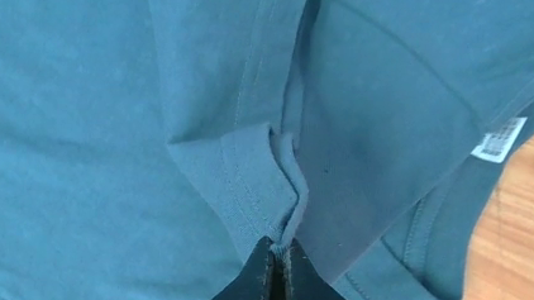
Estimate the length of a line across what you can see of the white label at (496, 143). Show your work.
Real size ≈ 2.5 cm
Edges: (485, 159), (517, 117)
Size in the image = √((517 - 485)² + (159 - 117)²) = 53 px
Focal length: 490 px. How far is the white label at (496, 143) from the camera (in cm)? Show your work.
Distance = focal length × real size / size in the image = 490 × 2.5 / 53 = 23.1 cm
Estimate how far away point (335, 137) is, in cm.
24.8
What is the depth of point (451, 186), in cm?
24.3
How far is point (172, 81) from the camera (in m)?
0.233
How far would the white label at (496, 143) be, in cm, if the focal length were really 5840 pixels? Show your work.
Distance = focal length × real size / size in the image = 5840 × 2.5 / 53 = 275.5 cm
